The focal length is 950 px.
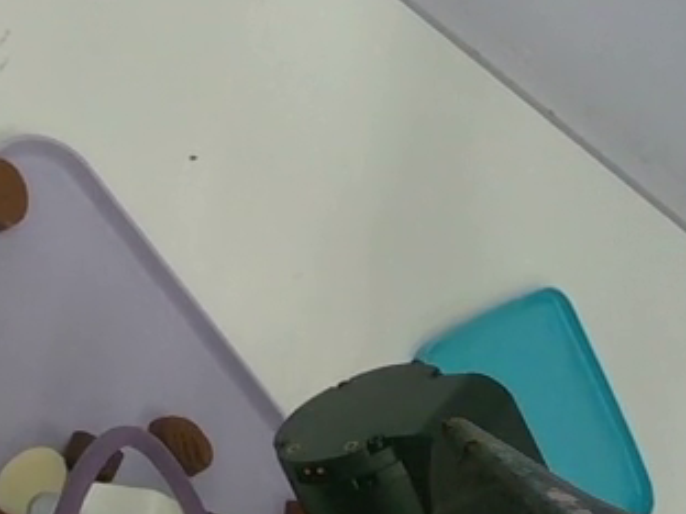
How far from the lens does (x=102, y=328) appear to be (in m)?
0.473

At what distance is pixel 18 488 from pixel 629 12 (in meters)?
0.591

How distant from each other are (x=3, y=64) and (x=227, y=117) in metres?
0.147

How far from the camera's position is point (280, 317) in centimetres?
56.0

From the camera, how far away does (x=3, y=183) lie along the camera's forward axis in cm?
44.7

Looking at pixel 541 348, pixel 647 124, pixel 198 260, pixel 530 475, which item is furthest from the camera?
pixel 647 124

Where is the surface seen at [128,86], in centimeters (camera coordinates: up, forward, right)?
(9.8, 54.2, -12.5)

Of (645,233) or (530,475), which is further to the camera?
(645,233)

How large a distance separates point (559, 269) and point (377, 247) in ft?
0.645

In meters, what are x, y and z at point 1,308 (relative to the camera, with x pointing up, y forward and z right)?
(-0.025, 0.438, -0.165)

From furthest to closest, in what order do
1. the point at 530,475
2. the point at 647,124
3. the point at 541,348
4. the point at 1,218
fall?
the point at 647,124 > the point at 541,348 > the point at 1,218 > the point at 530,475

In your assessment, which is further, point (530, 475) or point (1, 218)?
point (1, 218)

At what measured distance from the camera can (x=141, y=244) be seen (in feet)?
1.648

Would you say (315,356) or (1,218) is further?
(315,356)

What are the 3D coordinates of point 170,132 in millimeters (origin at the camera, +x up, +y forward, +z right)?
(72, 551, -102)

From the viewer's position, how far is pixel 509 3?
781 mm

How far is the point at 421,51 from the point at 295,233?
0.737ft

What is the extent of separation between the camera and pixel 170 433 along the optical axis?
0.467 m

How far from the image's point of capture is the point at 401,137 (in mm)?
695

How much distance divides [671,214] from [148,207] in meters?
0.578

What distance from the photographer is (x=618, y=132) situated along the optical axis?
87.7cm

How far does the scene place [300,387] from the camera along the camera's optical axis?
553 mm

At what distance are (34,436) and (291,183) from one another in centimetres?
24.7
